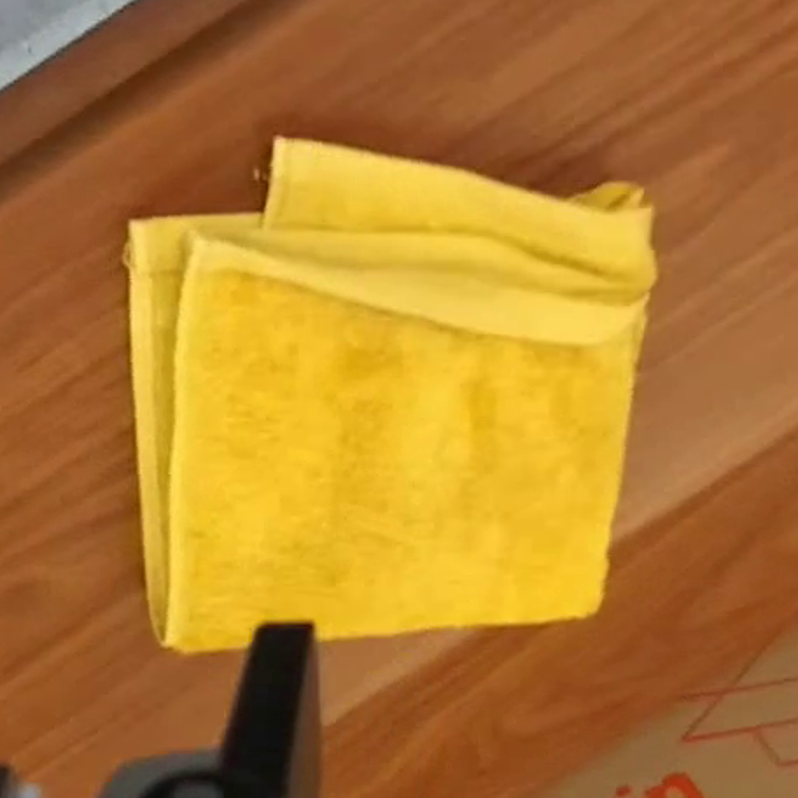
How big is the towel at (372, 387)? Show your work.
Actual span ≈ 18.2 cm
Opposite edges: (134, 402), (635, 371)
Apparent span = sqrt((635 - 134)^2 + (402 - 371)^2) = 502 px
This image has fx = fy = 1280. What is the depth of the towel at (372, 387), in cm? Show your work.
Distance from the camera = focal length * actual span / apparent span = 1280 * 18.2 / 502 = 46.4 cm
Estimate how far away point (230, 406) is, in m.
0.450
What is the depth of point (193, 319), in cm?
43.0
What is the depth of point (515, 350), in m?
0.464
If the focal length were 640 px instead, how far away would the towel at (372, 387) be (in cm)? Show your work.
Distance from the camera = focal length * actual span / apparent span = 640 * 18.2 / 502 = 23.2 cm
